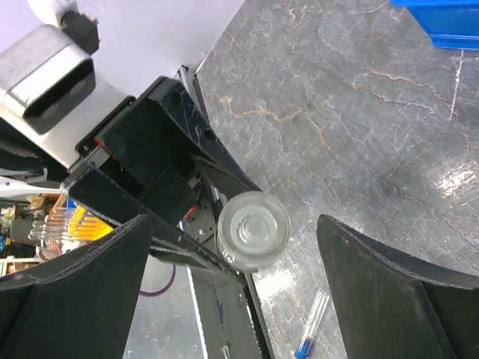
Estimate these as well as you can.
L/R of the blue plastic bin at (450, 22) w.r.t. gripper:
right
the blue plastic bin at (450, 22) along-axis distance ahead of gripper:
156 mm
